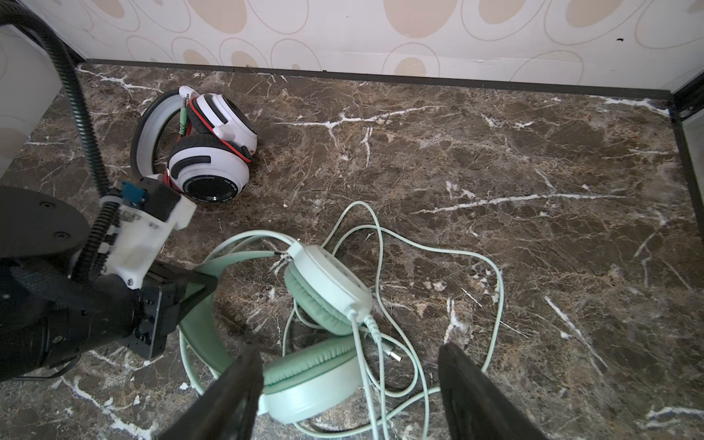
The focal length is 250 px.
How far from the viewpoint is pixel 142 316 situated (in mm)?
222

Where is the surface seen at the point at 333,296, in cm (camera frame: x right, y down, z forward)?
(-1.6, 6.7, 22.2)

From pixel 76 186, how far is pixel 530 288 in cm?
73.1

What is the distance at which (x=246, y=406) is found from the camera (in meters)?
0.08

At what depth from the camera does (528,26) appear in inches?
14.00

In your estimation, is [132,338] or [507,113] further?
[507,113]

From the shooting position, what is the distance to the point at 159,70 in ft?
1.67

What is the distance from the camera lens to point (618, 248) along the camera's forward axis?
12.10 inches

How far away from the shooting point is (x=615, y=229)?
1.032ft

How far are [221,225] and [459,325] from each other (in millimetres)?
357

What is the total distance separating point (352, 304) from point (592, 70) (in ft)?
1.65

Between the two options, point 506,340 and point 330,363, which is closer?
point 330,363

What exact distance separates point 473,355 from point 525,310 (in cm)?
8.1

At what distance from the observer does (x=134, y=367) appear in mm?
326

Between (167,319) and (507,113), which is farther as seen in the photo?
(507,113)

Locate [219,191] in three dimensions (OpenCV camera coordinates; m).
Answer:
(-0.185, -0.033, 0.345)

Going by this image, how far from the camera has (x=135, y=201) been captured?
8.69 inches

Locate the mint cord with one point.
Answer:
[457,253]
